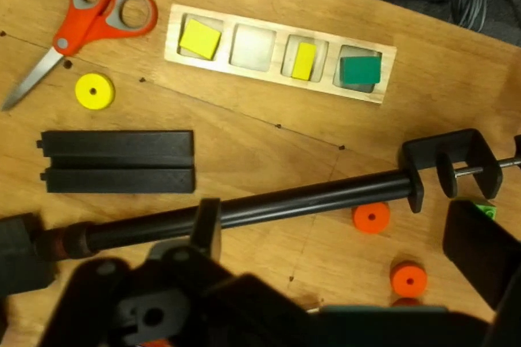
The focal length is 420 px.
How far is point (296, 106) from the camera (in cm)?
41.9
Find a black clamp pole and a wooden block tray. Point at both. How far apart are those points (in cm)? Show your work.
Black clamp pole: at (311, 202), depth ~ 40.1 cm
Wooden block tray: at (251, 69), depth ~ 40.6 cm
Difference across the image ~ 14.0 cm
Depth difference = 40.6 - 40.1 = 0.5 cm
Total distance = sqrt(difference across the image**2 + depth difference**2) = sqrt(14.0**2 + 0.5**2) = 14.0 cm
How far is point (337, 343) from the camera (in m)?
0.074
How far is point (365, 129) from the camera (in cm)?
41.9
